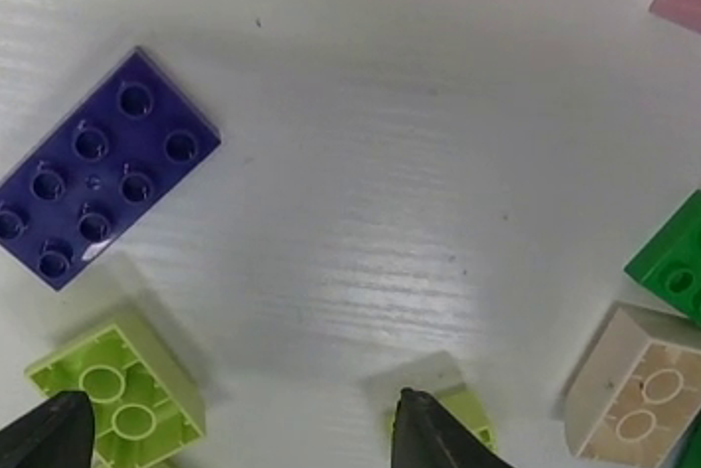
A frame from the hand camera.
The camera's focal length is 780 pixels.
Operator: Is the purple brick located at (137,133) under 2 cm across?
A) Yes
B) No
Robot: B
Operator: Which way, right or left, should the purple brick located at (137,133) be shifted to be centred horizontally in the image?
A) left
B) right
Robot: B
